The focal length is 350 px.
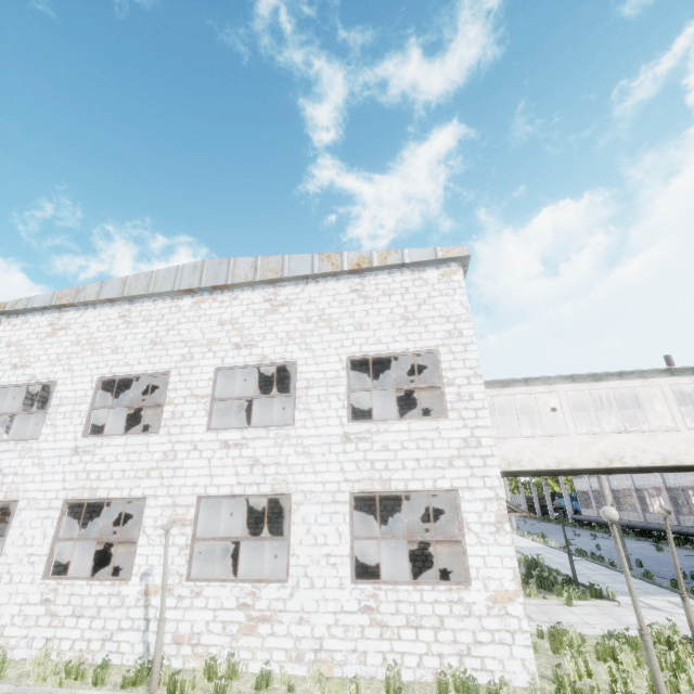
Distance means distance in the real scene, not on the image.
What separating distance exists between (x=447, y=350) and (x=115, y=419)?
18.8 metres

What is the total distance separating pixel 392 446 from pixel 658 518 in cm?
3622

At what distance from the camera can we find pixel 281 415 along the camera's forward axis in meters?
20.4

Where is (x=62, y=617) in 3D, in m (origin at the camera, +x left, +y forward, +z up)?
(7.75, 9.45, -7.36)

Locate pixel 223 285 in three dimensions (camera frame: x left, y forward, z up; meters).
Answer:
(4.52, 12.75, 2.25)

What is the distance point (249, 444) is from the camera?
10.5 metres

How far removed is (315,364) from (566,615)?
11.9 m

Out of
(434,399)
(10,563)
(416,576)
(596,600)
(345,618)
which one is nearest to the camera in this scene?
(345,618)

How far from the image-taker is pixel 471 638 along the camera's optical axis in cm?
783

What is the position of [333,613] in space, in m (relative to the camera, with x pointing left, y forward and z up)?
(0.33, 8.45, -6.49)

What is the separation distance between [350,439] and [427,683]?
18.2 ft

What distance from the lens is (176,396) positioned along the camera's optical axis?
37.8ft

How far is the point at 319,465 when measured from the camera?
32.4ft

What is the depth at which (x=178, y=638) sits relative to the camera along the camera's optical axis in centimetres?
880

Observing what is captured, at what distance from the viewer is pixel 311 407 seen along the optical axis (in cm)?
1059

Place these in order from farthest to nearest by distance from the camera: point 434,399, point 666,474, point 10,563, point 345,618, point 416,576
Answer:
point 666,474 → point 434,399 → point 416,576 → point 10,563 → point 345,618

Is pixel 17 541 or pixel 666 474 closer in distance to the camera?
pixel 17 541

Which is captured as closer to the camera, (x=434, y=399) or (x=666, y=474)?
(x=434, y=399)

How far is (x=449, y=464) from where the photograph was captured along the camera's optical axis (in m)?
9.31

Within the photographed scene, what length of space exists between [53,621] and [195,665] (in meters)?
4.39

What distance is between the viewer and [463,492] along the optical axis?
29.5 feet

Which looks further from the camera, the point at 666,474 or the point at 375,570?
the point at 666,474

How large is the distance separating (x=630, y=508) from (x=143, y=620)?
183 feet
